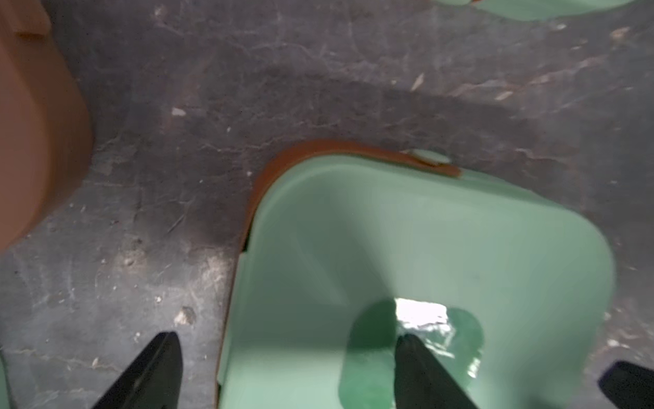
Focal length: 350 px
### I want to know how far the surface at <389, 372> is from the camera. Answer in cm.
11.3 cm

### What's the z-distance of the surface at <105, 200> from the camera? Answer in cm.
10.5 cm

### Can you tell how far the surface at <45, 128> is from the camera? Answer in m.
0.072 m

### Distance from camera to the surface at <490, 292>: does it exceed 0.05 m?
yes

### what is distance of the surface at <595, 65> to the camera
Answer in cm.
13.5 cm

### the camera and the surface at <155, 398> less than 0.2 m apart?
yes

